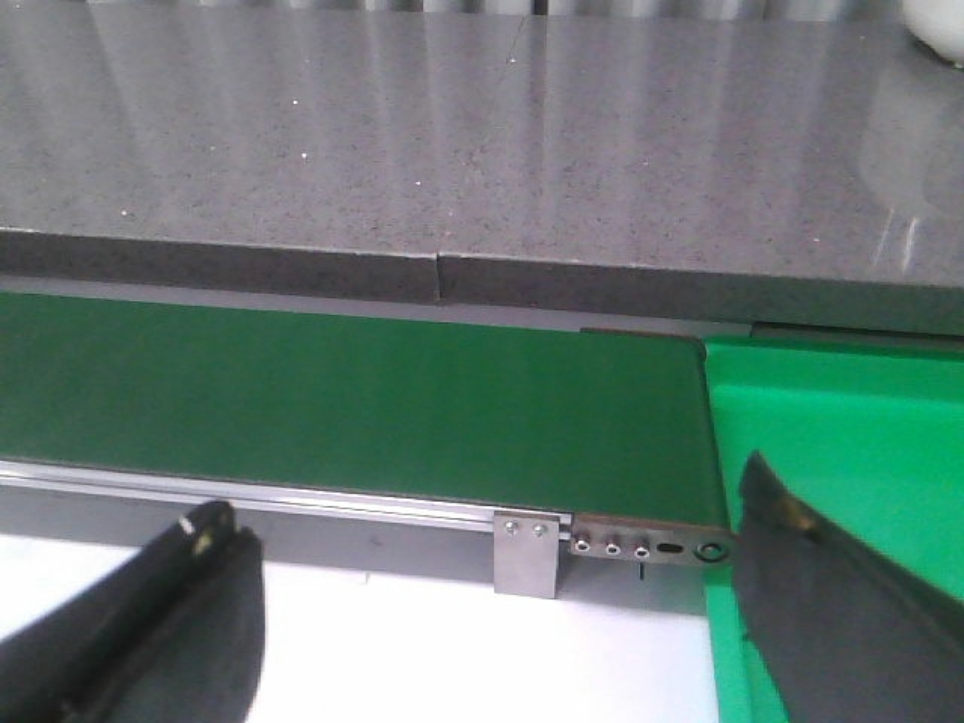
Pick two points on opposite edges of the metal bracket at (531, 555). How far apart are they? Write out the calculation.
Physical span ≈ 3.5 cm
Opposite edges: (493, 555), (559, 555)
Span in pixels = 559 − 493 = 66 px
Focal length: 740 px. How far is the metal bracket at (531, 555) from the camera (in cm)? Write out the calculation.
Depth = focal length × physical span / span in pixels = 740 × 3.5 / 66 = 39.2 cm
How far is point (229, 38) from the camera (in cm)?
95.8
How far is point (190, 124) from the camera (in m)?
0.725
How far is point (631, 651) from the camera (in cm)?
38.8
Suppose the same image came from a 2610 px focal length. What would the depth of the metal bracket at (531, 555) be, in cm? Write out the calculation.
Depth = focal length × physical span / span in pixels = 2610 × 3.5 / 66 = 138.4 cm
